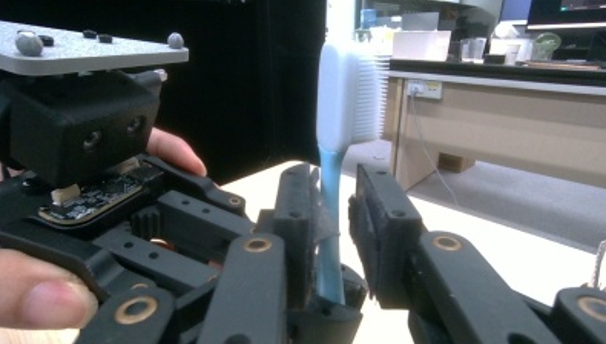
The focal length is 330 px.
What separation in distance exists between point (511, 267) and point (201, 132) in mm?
1326

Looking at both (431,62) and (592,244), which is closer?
(431,62)

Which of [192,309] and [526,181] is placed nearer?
[192,309]

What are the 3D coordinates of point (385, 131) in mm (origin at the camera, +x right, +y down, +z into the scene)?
(447, -220, 1795)

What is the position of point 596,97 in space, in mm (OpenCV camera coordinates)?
(1067, -271, 1200)

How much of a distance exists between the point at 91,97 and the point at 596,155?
64.75 inches

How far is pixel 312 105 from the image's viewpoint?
1.514m

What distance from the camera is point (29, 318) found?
107 mm

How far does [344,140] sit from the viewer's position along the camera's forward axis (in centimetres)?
9.0

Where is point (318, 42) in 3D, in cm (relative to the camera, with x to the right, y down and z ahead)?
(6.4, -54.0, 138.0)

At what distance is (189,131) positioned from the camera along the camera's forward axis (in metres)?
1.447

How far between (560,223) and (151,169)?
6.687ft

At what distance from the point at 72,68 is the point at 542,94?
1.591m

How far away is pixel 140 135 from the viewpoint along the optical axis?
0.509 feet

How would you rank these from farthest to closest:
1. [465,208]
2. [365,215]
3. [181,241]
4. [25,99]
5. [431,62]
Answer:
[465,208] → [431,62] → [181,241] → [25,99] → [365,215]

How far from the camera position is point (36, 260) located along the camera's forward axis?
112 mm

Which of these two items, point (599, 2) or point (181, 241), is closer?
point (181, 241)

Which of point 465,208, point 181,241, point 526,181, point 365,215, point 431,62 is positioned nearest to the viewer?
point 365,215

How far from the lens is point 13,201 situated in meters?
0.122

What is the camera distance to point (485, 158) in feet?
5.018

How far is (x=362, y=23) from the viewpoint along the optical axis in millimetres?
5035

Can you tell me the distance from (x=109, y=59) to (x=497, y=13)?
5170mm

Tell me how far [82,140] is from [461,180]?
223.7cm
